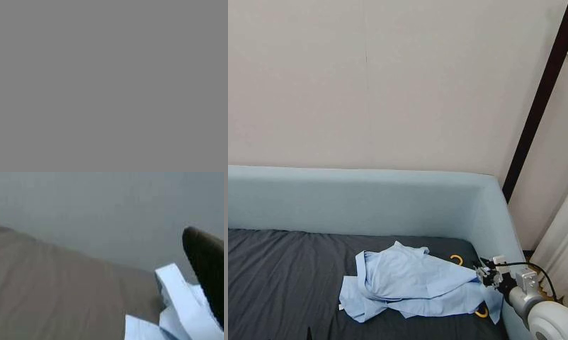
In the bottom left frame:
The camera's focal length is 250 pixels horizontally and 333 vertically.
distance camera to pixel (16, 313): 434 millimeters
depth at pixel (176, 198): 757 millimeters
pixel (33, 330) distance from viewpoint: 419 millimeters
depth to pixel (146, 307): 529 millimeters
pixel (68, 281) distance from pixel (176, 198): 385 millimeters
